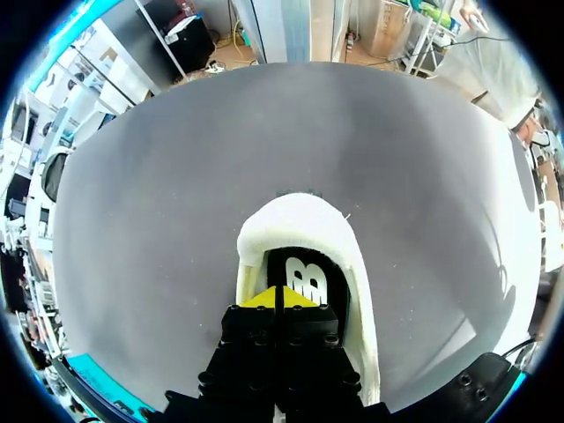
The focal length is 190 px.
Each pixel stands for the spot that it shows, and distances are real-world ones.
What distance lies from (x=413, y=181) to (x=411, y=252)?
8.0cm

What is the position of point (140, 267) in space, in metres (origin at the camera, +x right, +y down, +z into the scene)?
(-0.189, 0.070, 0.193)

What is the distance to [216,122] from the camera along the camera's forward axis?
21.5cm

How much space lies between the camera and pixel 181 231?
19.4 cm

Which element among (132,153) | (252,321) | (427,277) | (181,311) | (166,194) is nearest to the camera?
(252,321)

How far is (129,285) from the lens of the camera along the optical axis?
0.626 ft

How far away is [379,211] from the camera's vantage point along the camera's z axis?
0.564 feet

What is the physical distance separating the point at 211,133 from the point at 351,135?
0.568 feet

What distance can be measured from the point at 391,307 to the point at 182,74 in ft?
6.40

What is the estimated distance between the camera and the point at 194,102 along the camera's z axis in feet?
0.76

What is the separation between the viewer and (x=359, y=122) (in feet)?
0.63

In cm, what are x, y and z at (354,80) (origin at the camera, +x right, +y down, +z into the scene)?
(11.0, -20.0, 20.5)

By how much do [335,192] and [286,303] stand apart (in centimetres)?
12.6

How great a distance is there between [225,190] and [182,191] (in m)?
0.06

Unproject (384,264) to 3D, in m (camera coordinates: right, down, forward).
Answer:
(0.105, 0.049, 0.162)

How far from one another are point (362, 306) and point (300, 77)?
280mm

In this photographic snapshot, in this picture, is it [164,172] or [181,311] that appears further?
[164,172]

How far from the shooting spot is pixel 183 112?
0.751 ft

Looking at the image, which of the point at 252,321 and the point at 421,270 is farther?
the point at 421,270

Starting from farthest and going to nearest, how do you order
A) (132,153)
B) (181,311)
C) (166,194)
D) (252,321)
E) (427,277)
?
(132,153) > (166,194) > (181,311) > (427,277) > (252,321)

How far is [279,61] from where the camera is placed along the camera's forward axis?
464 mm

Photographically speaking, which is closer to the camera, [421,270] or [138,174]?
[421,270]

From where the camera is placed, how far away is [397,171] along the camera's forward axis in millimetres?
176
